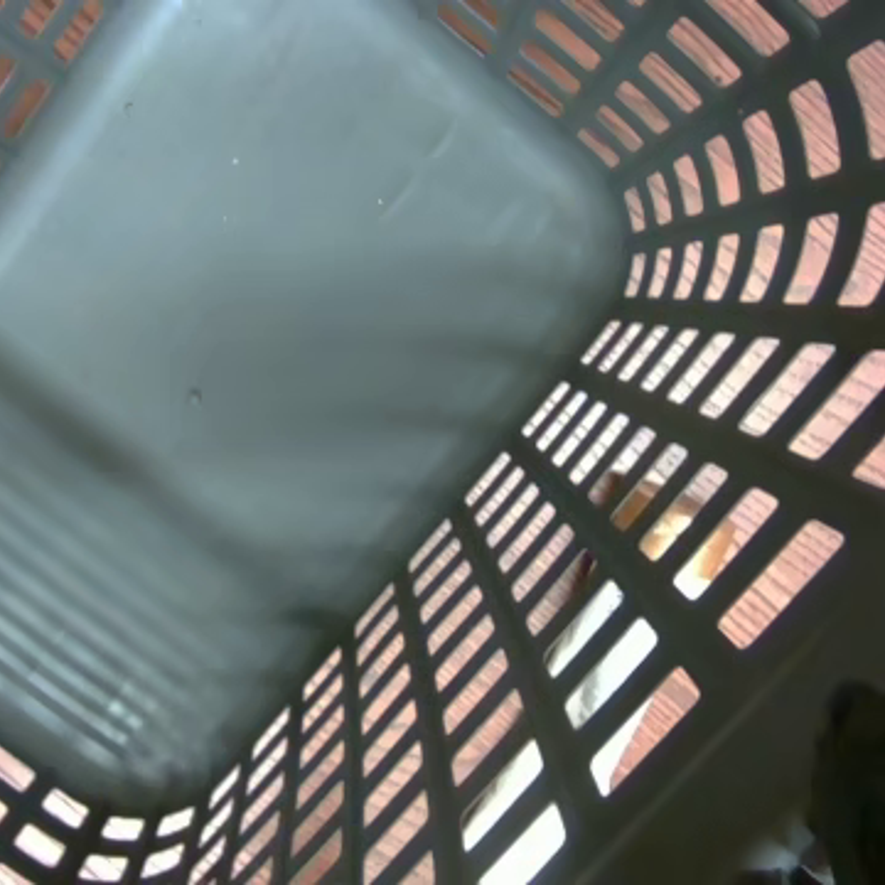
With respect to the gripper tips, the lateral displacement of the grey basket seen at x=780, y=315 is ten centimetres right.
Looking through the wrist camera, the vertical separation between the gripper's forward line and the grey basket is one centimetre up.
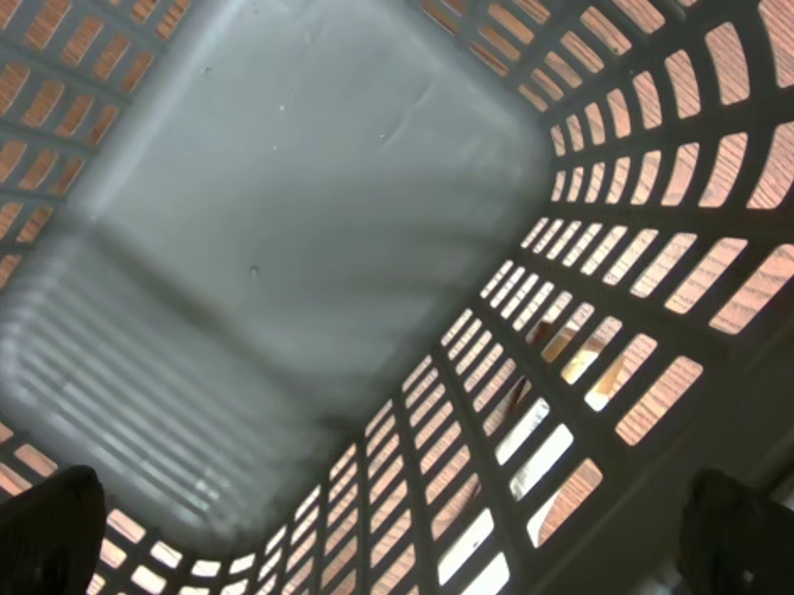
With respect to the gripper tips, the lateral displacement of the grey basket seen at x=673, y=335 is eight centimetres right.
